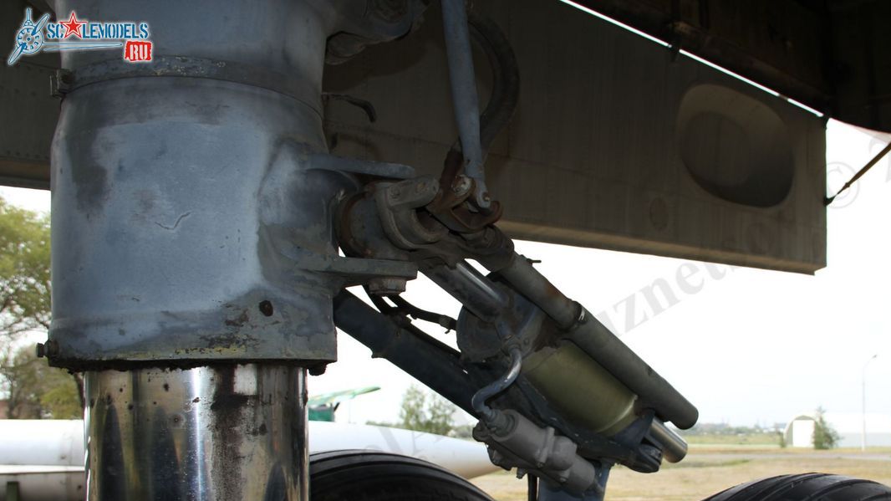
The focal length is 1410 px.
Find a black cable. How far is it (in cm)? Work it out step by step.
Pixel: (499, 89)
Edge pixels: (451, 183), (501, 29)
Apparent size = √((501 − 451)² + (183 − 29)²) = 162 px
True size ≈ 18.8 cm
Distance from the camera = focal length × true size ÷ apparent size = 1410 × 18.8 ÷ 162 = 163.6 cm
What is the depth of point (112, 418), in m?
1.33
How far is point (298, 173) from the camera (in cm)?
136.2
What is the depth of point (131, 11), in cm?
132.9
